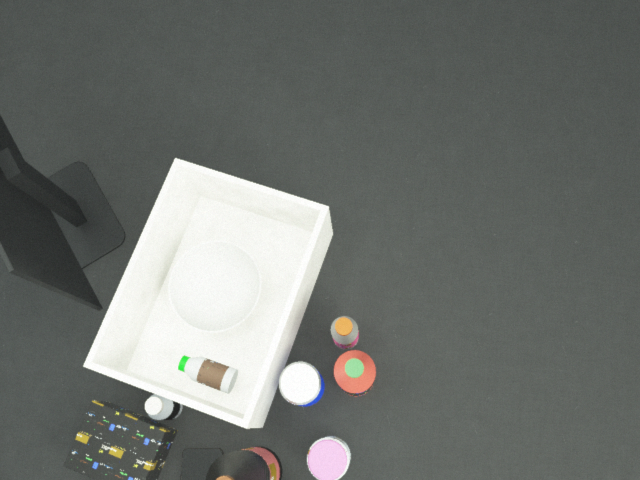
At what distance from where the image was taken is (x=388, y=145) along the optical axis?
4.403ft

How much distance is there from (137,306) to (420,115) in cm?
69.5

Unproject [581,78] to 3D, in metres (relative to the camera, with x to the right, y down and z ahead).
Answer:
(0.554, -0.342, 1.355)

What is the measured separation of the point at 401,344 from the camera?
4.026 ft

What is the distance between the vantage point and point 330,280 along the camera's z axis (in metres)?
1.271

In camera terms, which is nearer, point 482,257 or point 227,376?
point 227,376

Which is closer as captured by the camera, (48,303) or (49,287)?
(49,287)

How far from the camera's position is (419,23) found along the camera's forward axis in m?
1.417

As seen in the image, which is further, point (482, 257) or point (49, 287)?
point (482, 257)

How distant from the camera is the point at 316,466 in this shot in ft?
3.408

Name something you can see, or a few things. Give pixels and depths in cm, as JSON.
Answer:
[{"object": "monitor", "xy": [38, 230], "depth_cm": 107.2}]

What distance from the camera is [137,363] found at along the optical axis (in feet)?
4.092

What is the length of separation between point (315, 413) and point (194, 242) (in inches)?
16.50

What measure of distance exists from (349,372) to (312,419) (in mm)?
240

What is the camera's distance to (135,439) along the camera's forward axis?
3.724 feet

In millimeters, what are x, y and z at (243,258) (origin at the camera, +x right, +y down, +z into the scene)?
(-150, 36, 1254)

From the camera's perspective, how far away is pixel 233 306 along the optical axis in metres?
1.261

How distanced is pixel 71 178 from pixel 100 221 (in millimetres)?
121
